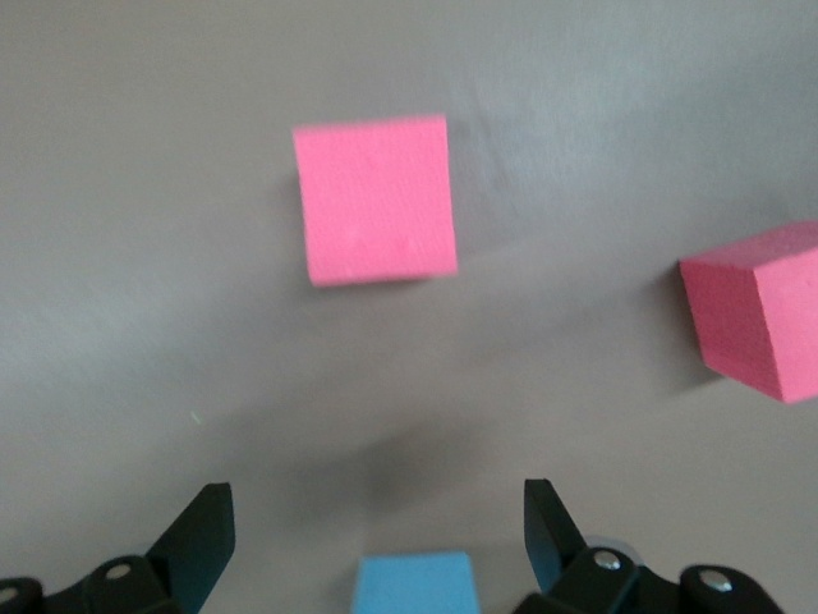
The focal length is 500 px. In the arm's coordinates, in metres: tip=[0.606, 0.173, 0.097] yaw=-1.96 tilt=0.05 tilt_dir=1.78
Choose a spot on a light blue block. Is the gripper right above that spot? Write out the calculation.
Light blue block: at (410, 582)
Going straight down, the gripper lands at: (397, 393)
Error right in the picture ~ 0.008 m
Error up in the picture ~ -0.097 m
Picture right, in the arm's axes = (cos(yaw), sin(yaw)) = (cos(-1.96), sin(-1.96)) = (-0.379, -0.925)
Picture up, in the arm's axes = (-sin(yaw), cos(yaw)) = (0.925, -0.379)
Move = error right * picture right + error up * picture up = 0.008 * (-0.379, -0.925) + (-0.097) * (0.925, -0.379) = (-0.093, 0.029) m
Goal = tip + move = (0.606, 0.173) + (-0.093, 0.029) = (0.513, 0.202) m
Length of the move = sqrt((-0.093)**2 + 0.029**2) = 0.097 m
Lined up (within 0.02 m)? 0.097 >= 0.02, so no
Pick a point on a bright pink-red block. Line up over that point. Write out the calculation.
Bright pink-red block: at (376, 195)
Going straight down, the gripper lands at: (397, 393)
Error right in the picture ~ -0.003 m
Error up in the picture ~ 0.099 m
Picture right, in the arm's axes = (cos(yaw), sin(yaw)) = (cos(-1.96), sin(-1.96)) = (-0.379, -0.925)
Picture up, in the arm's axes = (-sin(yaw), cos(yaw)) = (0.925, -0.379)
Move = error right * picture right + error up * picture up = -0.003 * (-0.379, -0.925) + 0.099 * (0.925, -0.379) = (0.093, -0.035) m
Goal = tip + move = (0.606, 0.173) + (0.093, -0.035) = (0.699, 0.138) m
Length of the move = sqrt(0.093**2 + (-0.035)**2) = 0.099 m
Lined up to begin with (within 0.02 m)? 0.099 >= 0.02, so no
